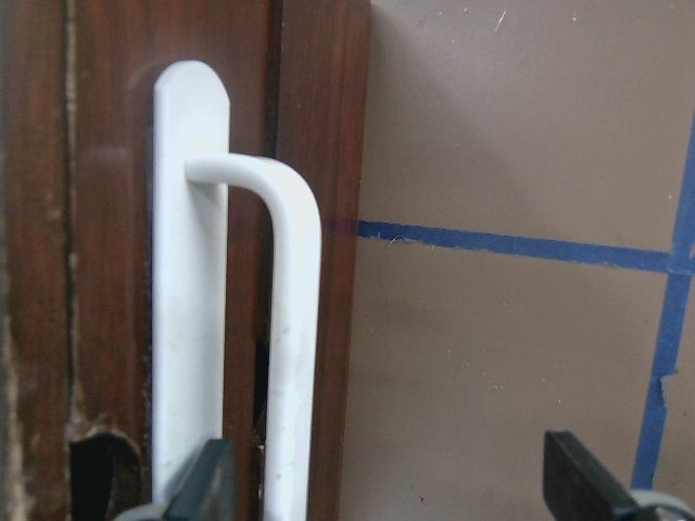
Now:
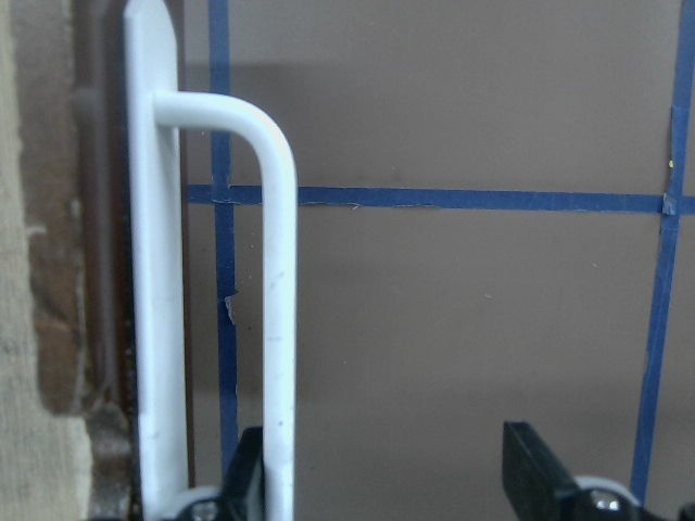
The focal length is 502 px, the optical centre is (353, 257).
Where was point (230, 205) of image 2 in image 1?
[688, 277]
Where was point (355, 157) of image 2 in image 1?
out of view
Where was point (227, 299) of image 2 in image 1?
[664, 378]
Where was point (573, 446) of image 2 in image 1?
out of view
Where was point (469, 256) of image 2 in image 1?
out of view
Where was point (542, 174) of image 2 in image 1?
out of view
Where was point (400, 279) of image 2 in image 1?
out of view
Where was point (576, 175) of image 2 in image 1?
out of view
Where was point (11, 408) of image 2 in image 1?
out of view
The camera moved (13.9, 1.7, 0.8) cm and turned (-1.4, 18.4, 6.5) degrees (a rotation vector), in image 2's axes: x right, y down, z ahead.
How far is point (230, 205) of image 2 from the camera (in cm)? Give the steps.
In image 1: (688, 277)
Lens distortion: small
Corrected for the turn = (688, 277) rotated by (1.4, -18.4, -6.5) degrees = (490, 238)
Parallax in x = 490 - 230 = 260 px
Pixels from centre = 490 - 353 = 137 px
Depth = (focal length · move right - pixels from centre · move ahead) / parallax = (502 · 13.9 - 137 · 0.8) / 260 = (6977.8 - 109.6) / 260 = 6868.2 / 260 = 26.4 cm
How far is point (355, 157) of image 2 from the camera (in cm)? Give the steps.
In image 1: out of view, so can't triangulate
Depth by eye ≈ 26.1 cm
